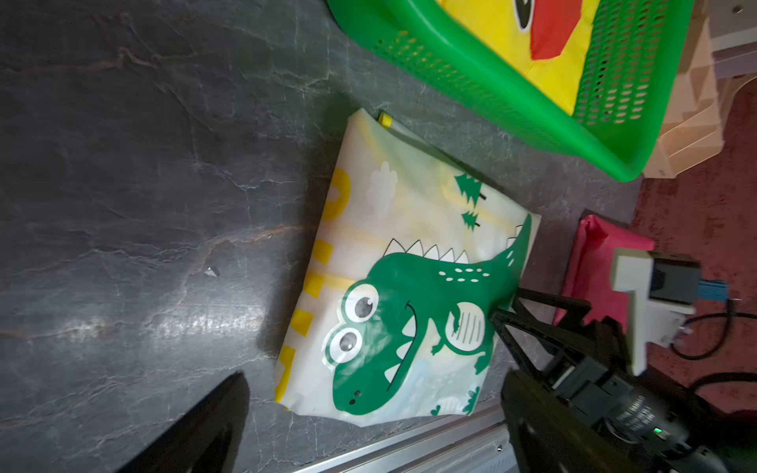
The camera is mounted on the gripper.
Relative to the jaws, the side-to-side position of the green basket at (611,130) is 26.2 centimeters to the right.
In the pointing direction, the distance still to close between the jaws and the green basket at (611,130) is 24.9 centimeters.
